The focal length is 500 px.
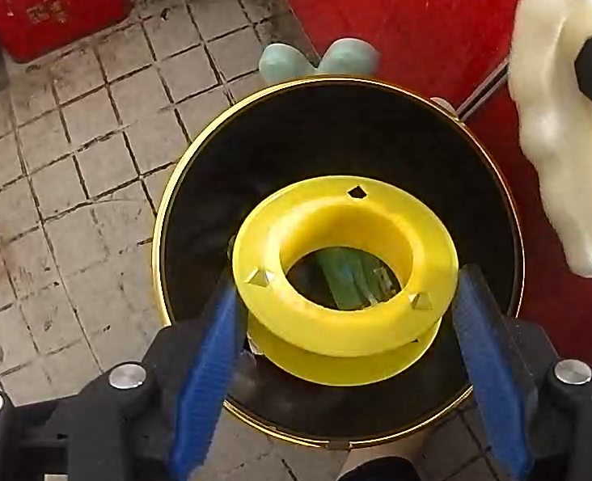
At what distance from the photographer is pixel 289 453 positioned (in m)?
0.78

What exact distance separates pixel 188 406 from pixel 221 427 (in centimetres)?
75.4

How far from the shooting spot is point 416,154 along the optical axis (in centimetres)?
38.1

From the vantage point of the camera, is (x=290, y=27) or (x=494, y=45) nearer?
(x=494, y=45)

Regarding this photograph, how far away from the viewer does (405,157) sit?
39.2 centimetres

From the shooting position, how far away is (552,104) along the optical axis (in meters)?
0.10

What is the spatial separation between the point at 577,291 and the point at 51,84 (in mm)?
923

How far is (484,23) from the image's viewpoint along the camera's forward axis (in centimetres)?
35.6

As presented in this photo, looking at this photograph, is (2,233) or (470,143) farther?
(2,233)

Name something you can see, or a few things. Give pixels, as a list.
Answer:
- yellow plastic spool (344,279)

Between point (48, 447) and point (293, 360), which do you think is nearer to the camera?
point (48, 447)

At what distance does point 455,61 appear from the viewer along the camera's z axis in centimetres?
42.5

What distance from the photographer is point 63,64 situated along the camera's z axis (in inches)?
33.55

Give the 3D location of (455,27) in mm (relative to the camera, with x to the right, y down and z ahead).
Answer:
(141, -187, 395)

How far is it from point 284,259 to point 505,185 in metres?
0.25

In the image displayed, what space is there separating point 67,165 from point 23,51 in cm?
25.0

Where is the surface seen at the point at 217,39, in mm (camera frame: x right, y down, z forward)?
(-155, -378, 885)

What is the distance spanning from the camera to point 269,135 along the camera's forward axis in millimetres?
358
